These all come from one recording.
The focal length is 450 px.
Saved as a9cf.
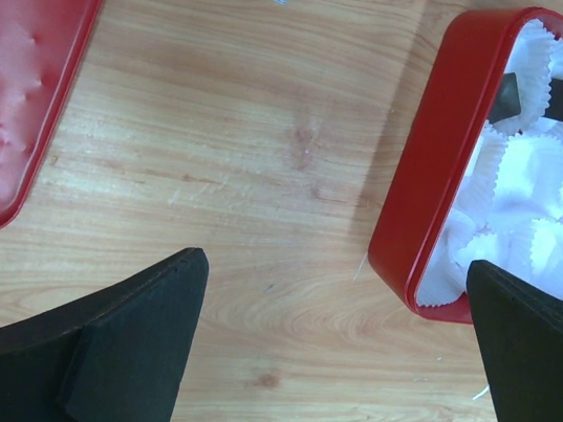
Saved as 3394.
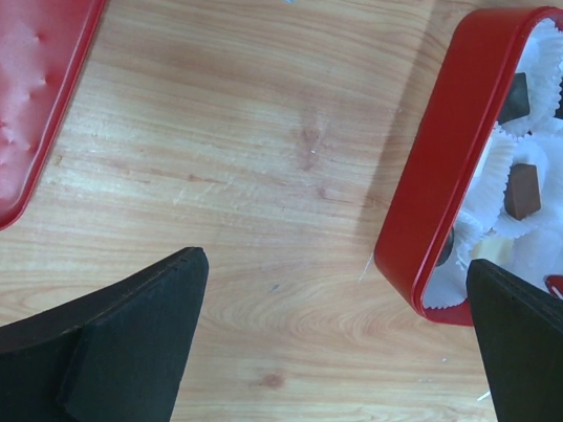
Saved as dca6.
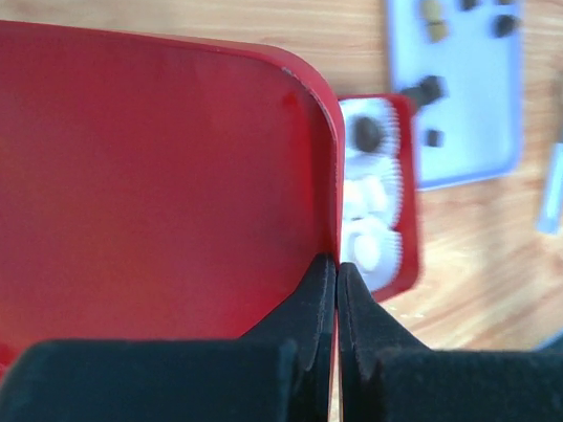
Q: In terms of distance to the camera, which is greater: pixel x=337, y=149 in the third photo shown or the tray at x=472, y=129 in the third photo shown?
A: The tray at x=472, y=129 in the third photo shown.
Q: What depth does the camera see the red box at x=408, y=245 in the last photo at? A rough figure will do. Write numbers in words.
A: Forty-four centimetres.
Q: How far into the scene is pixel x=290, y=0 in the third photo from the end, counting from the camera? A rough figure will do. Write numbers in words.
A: Twenty-four centimetres.
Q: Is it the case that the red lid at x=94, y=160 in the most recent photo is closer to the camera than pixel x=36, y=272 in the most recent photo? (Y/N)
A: Y.
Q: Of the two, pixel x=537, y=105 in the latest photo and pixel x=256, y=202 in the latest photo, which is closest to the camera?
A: Pixel x=256, y=202 in the latest photo.
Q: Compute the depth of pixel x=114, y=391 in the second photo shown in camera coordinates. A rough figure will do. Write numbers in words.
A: Ten centimetres.
